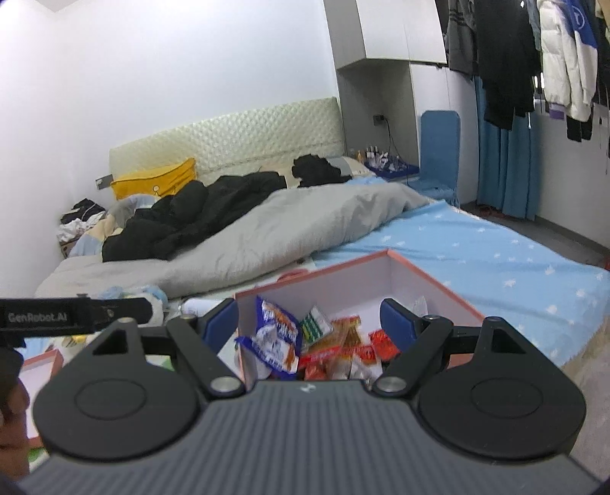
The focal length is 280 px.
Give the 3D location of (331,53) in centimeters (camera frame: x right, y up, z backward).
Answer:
(17.1, 147.8, -191.6)

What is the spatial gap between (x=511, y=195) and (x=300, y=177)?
1.738 m

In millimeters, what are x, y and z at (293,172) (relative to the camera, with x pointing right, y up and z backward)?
(-101, 390, -1672)

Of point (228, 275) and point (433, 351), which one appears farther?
point (228, 275)

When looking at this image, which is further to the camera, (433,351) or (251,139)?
(251,139)

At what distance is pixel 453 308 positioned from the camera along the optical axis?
1.296 ft

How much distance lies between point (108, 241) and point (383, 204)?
1.066m

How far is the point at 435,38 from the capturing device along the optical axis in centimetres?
157.6

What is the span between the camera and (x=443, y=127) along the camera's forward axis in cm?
159.9

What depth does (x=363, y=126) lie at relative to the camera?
2150 mm

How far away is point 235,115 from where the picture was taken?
6.067 feet

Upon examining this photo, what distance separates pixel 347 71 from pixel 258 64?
0.692 metres

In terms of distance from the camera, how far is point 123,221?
4.361 ft

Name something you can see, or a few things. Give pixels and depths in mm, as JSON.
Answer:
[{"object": "blue bag", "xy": [277, 335], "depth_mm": 430}, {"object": "box", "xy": [431, 282], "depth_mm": 448}]

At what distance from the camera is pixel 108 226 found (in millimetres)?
1266

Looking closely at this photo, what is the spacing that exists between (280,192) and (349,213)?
328 millimetres

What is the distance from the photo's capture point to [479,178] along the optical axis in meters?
2.190

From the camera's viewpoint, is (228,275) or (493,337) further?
(228,275)
